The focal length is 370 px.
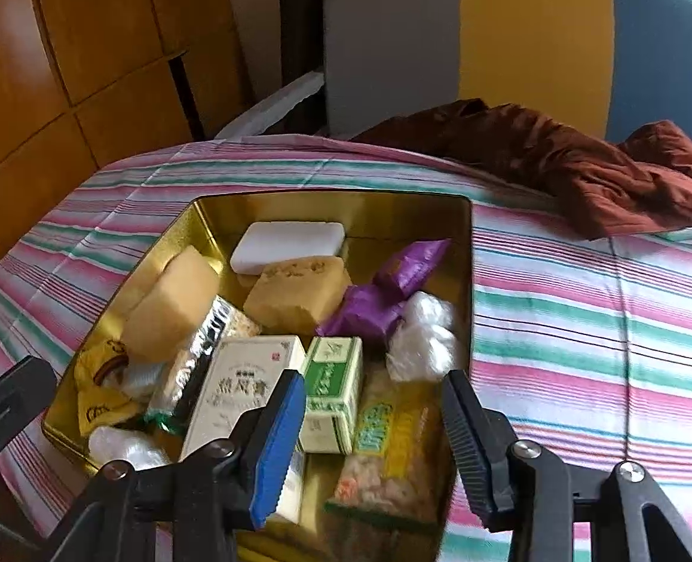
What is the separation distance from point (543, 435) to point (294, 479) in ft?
0.496

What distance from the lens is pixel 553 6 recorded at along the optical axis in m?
0.570

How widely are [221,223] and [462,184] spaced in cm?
26.7

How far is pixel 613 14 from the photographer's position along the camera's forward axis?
0.505 metres

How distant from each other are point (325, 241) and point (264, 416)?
238 millimetres

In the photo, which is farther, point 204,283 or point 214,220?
point 214,220

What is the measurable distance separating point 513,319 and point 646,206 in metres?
0.231

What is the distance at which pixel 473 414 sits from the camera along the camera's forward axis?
0.089 meters

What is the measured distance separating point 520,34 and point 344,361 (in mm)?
861

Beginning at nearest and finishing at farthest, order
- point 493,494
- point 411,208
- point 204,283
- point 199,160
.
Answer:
point 493,494
point 204,283
point 411,208
point 199,160

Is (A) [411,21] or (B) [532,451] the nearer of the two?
(B) [532,451]

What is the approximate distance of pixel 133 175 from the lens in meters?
0.607

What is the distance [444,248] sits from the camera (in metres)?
0.263

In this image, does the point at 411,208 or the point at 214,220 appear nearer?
the point at 411,208

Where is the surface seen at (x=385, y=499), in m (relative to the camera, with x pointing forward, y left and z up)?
(0.163, -0.018, -0.111)

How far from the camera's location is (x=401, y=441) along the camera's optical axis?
0.598 feet

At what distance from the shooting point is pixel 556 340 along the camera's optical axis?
0.235 meters

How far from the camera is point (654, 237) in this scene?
0.287 metres

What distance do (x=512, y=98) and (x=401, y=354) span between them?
32.04 inches

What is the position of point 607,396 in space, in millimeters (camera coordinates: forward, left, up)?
(195, -177, -80)

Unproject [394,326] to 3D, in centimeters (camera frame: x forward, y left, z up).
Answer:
(23.5, -3.1, -3.0)

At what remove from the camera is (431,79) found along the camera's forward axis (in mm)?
809

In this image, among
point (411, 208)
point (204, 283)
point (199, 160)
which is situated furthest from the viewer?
point (199, 160)
